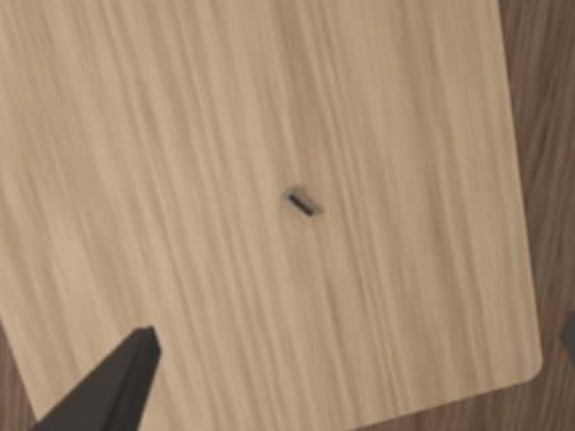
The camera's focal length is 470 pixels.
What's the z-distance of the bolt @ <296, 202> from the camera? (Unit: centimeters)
35.1 centimeters

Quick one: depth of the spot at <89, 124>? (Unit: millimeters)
343 millimeters

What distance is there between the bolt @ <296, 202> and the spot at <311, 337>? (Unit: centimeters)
11.0 centimeters

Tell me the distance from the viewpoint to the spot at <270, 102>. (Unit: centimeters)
35.1 centimeters

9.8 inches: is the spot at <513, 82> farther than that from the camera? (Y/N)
Y

